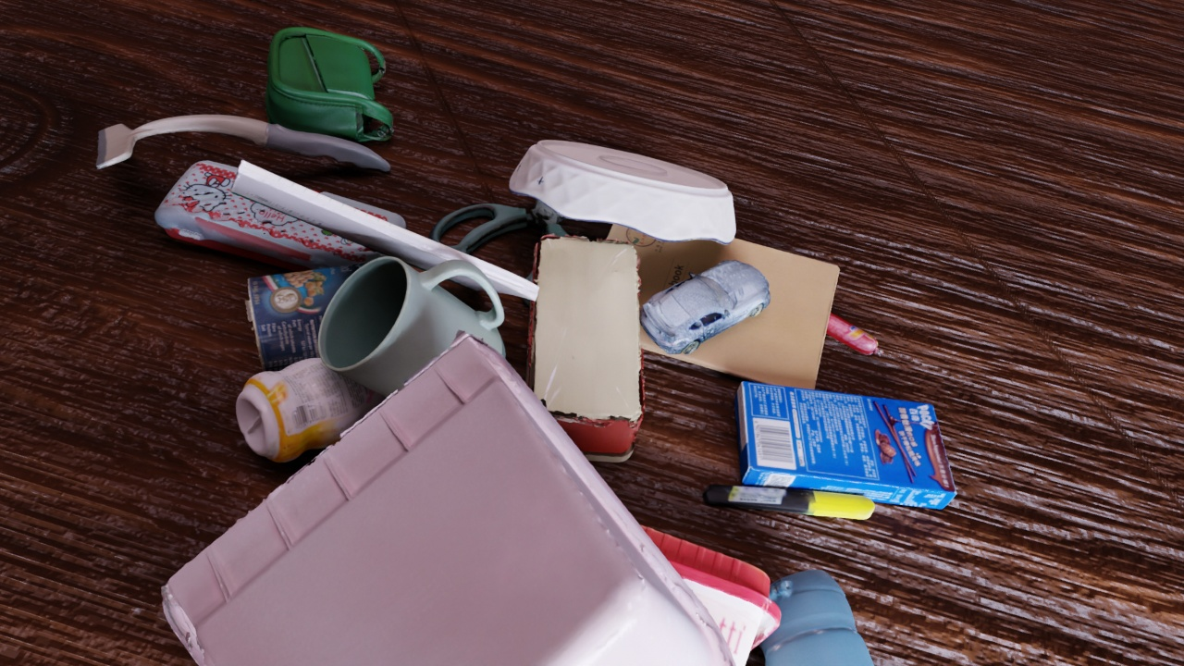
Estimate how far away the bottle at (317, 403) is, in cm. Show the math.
Opposite edges: (250, 448), (381, 396)
True size across the view ≈ 9.9 cm
Apparent size = √((381 − 250)² + (448 − 396)²) = 141 px
Focal length ≈ 850 px
Depth = focal length × true size / apparent size = 850 × 9.9 / 141 = 59.7 cm
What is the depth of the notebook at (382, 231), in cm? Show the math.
Opposite edges: (236, 176), (536, 299)
True size across the view ≈ 23.7 cm
Apparent size = √((536 − 236)² + (299 − 176)²) = 324 px
Depth = focal length × true size / apparent size = 850 × 23.7 / 324 = 62.2 cm
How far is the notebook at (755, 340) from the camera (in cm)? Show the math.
Opposite edges: (606, 237), (835, 287)
True size across the view ≈ 20.4 cm
Apparent size = √((835 − 606)² + (287 − 237)²) = 234 px
Depth = focal length × true size / apparent size = 850 × 20.4 / 234 = 74.1 cm
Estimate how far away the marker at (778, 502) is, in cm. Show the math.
Opposite edges: (704, 492), (874, 508)
True size across the view ≈ 12.5 cm
Apparent size = √((874 − 704)² + (508 − 492)²) = 171 px
Depth = focal length × true size / apparent size = 850 × 12.5 / 171 = 62.1 cm
